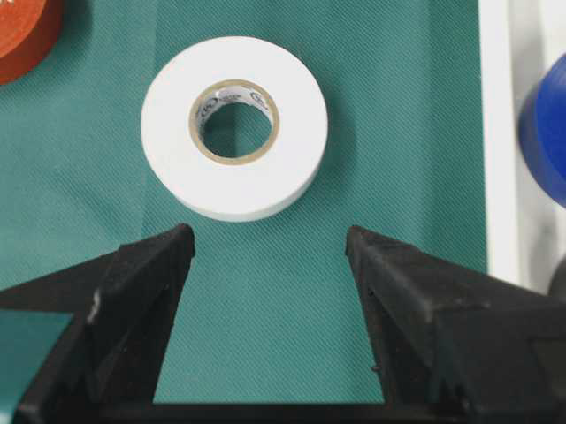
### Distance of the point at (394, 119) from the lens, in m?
0.252 m.

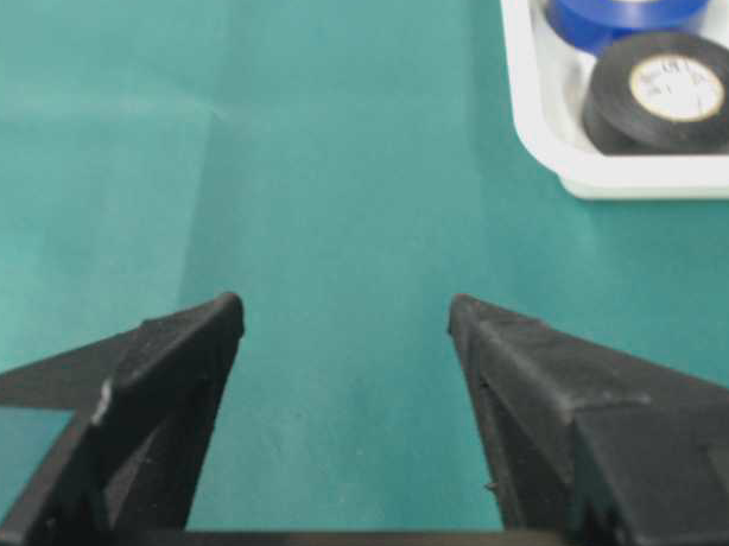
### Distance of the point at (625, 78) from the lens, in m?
0.326 m.

